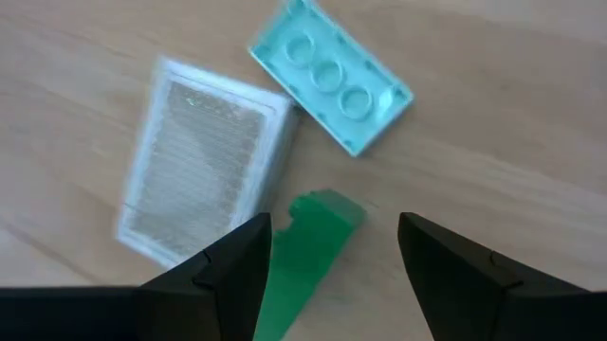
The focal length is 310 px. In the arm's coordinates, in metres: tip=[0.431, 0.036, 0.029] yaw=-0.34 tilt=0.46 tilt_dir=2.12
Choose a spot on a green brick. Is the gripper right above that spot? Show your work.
Green brick: pixel (308, 248)
Going straight down, the gripper lands at: (334, 223)
Offset right in the image ≈ -0.008 m
Offset up in the image ≈ -0.008 m
Image right, in the arm's axes = (cos(yaw), sin(yaw)) = (cos(-0.34), sin(-0.34)) = (0.943, -0.333)
Image up, in the arm's axes = (-sin(yaw), cos(yaw)) = (0.333, 0.943)
Move = offset right * image right + offset up * image up = -0.008 * (0.943, -0.333) + (-0.008) * (0.333, 0.943) = (-0.010, -0.005) m
New position = tip + move = (0.431, 0.036) + (-0.010, -0.005) = (0.421, 0.031) m
Length of the move = sqrt((-0.010)^2 + (-0.005)^2) = 0.011 m
Lined up (within 0.02 m)? 0.011 < 0.02, so yes
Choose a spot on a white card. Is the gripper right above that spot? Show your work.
White card: pixel (204, 170)
Going straight down, the gripper lands at: (334, 223)
Offset right in the image ≈ -0.061 m
Offset up in the image ≈ 0.017 m
Image right, in the arm's axes = (cos(yaw), sin(yaw)) = (cos(-0.34), sin(-0.34)) = (0.943, -0.333)
Image up, in the arm's axes = (-sin(yaw), cos(yaw)) = (0.333, 0.943)
Move = offset right * image right + offset up * image up = -0.061 * (0.943, -0.333) + 0.017 * (0.333, 0.943) = (-0.052, 0.036) m
New position = tip + move = (0.431, 0.036) + (-0.052, 0.036) = (0.379, 0.072) m
Length of the move = sqrt((-0.052)^2 + 0.036^2) = 0.063 m
Lined up (within 0.02 m)? 0.063 >= 0.02, so no
